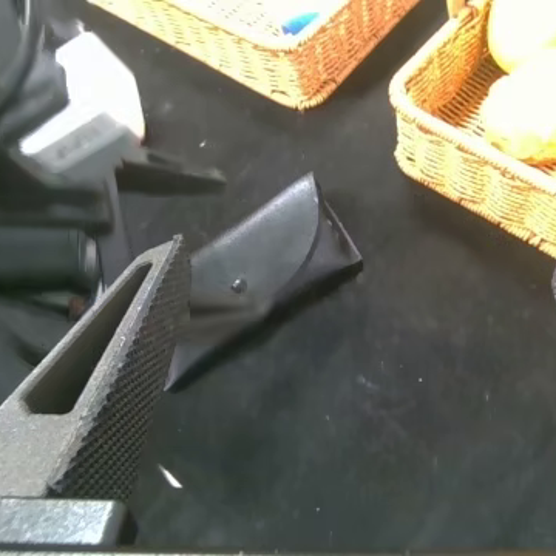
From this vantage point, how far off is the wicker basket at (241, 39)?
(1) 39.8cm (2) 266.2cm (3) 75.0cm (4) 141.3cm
1

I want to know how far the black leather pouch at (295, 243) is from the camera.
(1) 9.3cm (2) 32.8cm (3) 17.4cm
2

